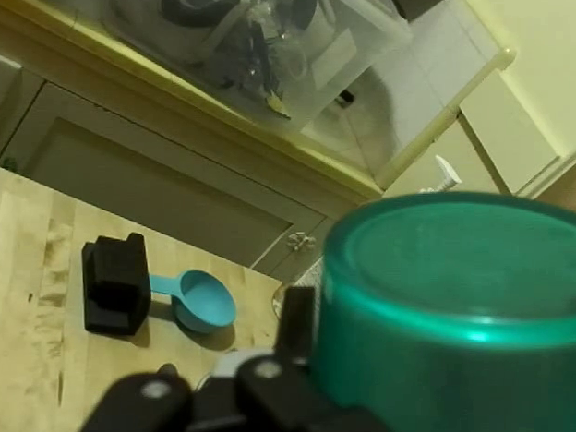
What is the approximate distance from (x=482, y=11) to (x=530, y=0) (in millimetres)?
102

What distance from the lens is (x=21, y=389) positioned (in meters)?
0.527

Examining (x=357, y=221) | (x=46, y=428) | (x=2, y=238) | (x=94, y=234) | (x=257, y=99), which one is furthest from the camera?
(x=257, y=99)

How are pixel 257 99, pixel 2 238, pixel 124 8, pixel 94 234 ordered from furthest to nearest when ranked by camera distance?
pixel 257 99 > pixel 124 8 > pixel 94 234 > pixel 2 238

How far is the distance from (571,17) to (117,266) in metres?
0.831

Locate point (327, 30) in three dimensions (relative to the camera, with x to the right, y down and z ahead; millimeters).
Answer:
(63, -294, 1086)

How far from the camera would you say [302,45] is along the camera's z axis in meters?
1.132

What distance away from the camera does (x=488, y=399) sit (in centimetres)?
12.6

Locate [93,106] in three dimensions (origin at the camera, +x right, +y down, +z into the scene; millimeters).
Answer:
(-303, -170, 1095)

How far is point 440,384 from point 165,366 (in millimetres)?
533

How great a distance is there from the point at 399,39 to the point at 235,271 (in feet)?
1.601

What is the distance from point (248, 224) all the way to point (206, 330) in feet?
2.160

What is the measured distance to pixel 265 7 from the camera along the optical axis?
1.045 m

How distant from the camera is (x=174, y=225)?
1.306 m

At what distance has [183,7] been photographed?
1.025 metres

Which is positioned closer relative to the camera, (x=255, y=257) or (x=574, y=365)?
(x=574, y=365)

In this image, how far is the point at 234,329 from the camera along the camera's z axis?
73.3 cm

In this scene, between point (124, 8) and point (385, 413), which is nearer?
point (385, 413)

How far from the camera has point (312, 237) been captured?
1.373 metres

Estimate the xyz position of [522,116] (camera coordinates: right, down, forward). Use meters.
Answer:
(0.371, -0.157, 1.057)

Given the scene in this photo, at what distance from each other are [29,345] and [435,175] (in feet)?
2.670

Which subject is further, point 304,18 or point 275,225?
point 275,225

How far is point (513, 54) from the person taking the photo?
1143 millimetres
